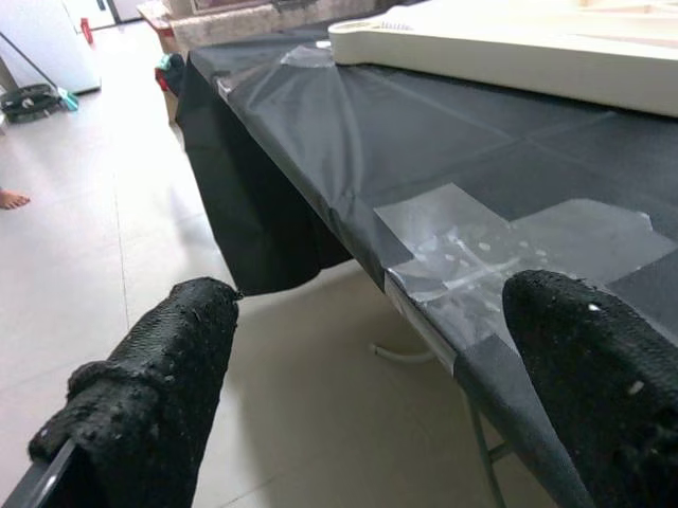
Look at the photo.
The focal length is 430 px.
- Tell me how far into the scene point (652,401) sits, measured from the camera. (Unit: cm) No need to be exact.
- About 6 centimeters.
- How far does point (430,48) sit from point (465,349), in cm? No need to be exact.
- 35 centimeters or so.
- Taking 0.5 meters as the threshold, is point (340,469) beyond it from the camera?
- yes
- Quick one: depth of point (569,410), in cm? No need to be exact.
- The depth is 8 centimeters.
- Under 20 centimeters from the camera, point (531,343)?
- yes
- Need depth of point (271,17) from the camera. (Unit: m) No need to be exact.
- The depth is 0.97 meters.
